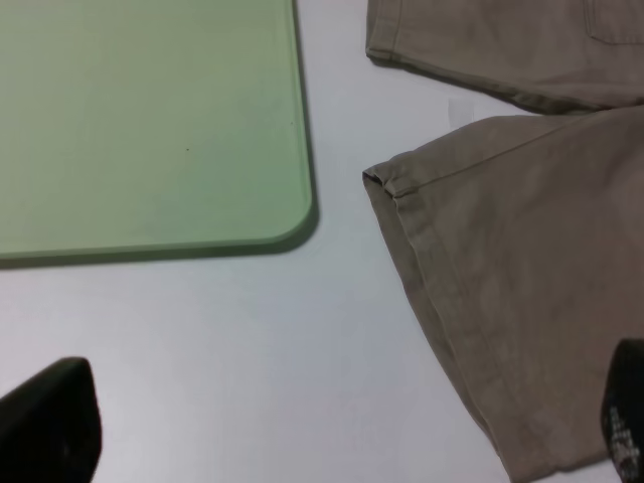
(1) Which is farther from the spot the photo was taken from, the spot at x=227, y=397 or the spot at x=642, y=260?
Solution: Looks like the spot at x=642, y=260.
(2) need distance the spot at x=133, y=249 to the spot at x=310, y=356
Roughly is fine.
Solution: Just about 14 cm.
(3) Along the viewing direction, how far away is the spot at x=37, y=297? Roughly is fine.
Solution: Close to 38 cm.
(4) How far does the spot at x=314, y=366 sit from the spot at x=642, y=260? Roughly is fine.
Solution: I'd say 24 cm.
(5) For the spot at x=29, y=72 and the spot at x=133, y=249, which is farther from the camera?
Solution: The spot at x=29, y=72 lies farther out.
(6) What's the camera depth reading for the spot at x=314, y=366? Roughly is fine.
Solution: That's 37 cm.
(7) How far does the spot at x=310, y=356 lie from the point of view of this shot? Roughly is fine.
Solution: Somewhere near 37 cm.
(8) Please estimate how far the spot at x=227, y=397 lies from the spot at x=37, y=297. Roughly is fine.
Solution: It's about 14 cm.
